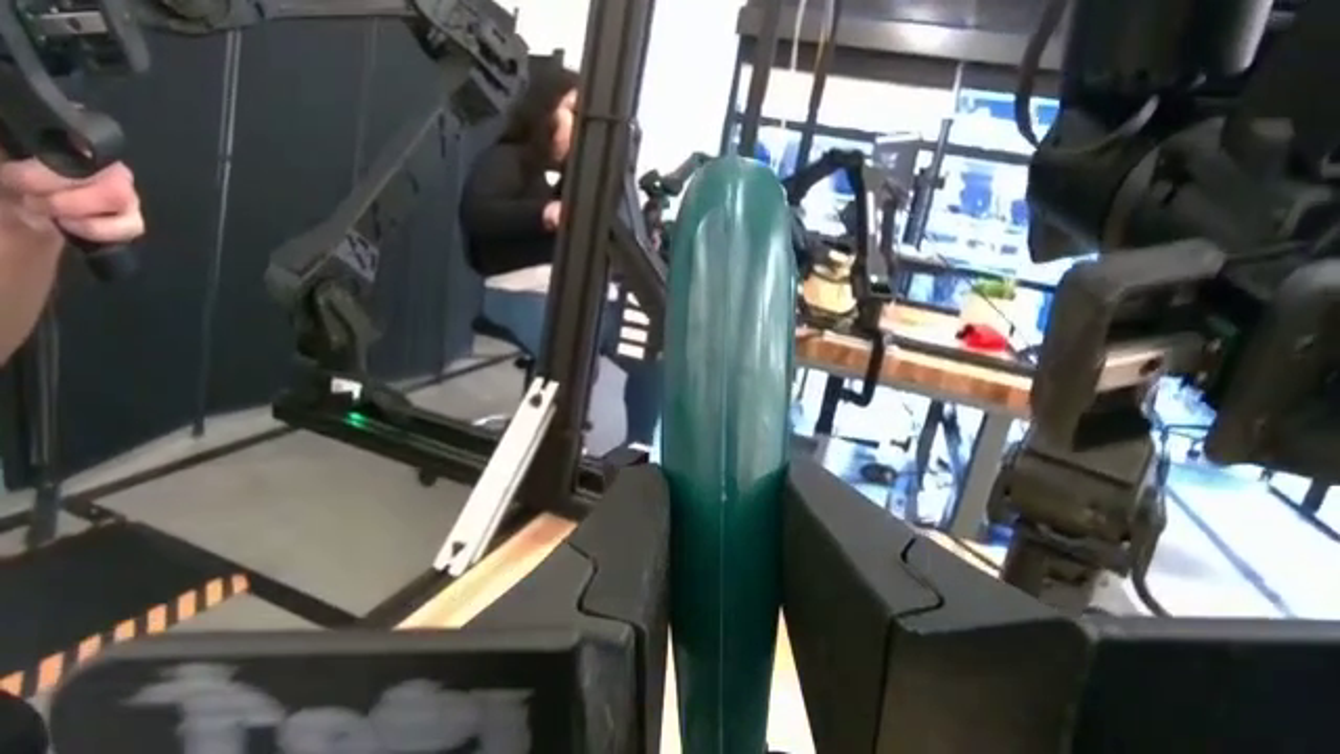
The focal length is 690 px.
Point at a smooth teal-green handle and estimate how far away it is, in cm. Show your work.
Pixel: (733, 262)
Edge pixels: (663, 453), (786, 458)
Span in pixels = sqrt((786 - 663)^2 + (458 - 453)^2) = 123 px
Real span ≈ 1.7 cm
Distance from the camera = focal length * real span / span in pixels = 690 * 1.7 / 123 = 9.5 cm
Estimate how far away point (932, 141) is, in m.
3.461
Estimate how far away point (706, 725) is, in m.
0.095
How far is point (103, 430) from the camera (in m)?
1.957
